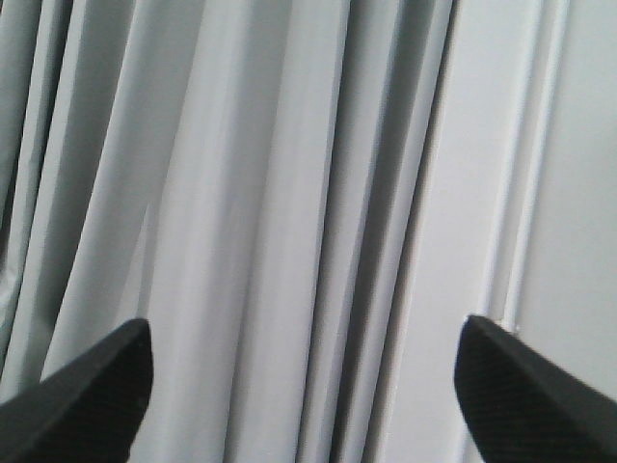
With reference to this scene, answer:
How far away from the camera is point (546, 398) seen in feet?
0.261

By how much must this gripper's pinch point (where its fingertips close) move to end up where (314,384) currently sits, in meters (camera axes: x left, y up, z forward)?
(-0.004, -0.228, 0.638)

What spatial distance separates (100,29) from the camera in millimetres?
720

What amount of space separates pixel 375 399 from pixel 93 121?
2.073 ft

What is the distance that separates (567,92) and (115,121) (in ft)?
2.351

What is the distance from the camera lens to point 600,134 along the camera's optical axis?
0.786 m

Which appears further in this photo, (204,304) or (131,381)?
(204,304)

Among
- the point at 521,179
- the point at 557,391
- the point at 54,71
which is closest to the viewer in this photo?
the point at 557,391

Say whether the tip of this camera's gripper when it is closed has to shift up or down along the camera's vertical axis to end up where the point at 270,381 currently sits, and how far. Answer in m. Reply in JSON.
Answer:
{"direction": "down", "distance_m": 0.223}

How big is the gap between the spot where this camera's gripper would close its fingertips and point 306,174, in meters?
0.648

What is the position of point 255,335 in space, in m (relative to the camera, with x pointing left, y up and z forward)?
(0.091, -0.186, 0.770)

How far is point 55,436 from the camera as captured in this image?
0.236 ft

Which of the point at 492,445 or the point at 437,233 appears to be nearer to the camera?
the point at 492,445

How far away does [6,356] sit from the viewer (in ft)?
2.245

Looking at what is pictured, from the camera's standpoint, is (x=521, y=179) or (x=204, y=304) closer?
(x=204, y=304)

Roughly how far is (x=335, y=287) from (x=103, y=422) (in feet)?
2.228

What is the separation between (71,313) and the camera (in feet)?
2.287

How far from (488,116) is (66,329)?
0.736 meters

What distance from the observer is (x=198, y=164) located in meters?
0.755

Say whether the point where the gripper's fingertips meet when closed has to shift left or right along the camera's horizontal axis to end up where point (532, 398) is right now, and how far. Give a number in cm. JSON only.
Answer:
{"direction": "right", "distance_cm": 3.8}

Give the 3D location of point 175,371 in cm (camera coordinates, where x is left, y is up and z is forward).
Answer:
(20.9, -23.1, 72.9)

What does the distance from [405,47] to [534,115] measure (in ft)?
0.785

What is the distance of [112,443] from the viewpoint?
0.093 metres

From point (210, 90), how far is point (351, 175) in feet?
0.861

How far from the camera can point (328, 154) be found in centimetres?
74.4

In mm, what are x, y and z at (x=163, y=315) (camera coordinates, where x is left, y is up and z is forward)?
(237, -151, 756)

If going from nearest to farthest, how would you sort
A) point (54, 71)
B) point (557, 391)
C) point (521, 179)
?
point (557, 391) < point (54, 71) < point (521, 179)
